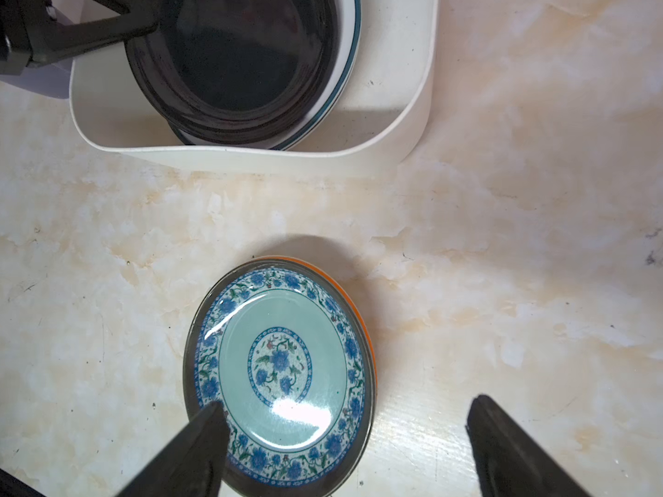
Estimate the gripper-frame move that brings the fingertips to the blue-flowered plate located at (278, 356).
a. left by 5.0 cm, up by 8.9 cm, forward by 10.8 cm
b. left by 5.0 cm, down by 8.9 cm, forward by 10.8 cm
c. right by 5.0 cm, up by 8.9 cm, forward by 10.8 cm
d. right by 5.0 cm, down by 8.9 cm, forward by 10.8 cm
b. left by 5.0 cm, down by 8.9 cm, forward by 10.8 cm
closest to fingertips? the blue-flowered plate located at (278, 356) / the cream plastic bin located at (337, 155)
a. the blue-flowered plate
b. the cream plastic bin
b. the cream plastic bin
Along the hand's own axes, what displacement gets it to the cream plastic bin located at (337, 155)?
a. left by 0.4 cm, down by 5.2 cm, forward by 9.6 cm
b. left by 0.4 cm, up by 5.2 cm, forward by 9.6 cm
b. left by 0.4 cm, up by 5.2 cm, forward by 9.6 cm
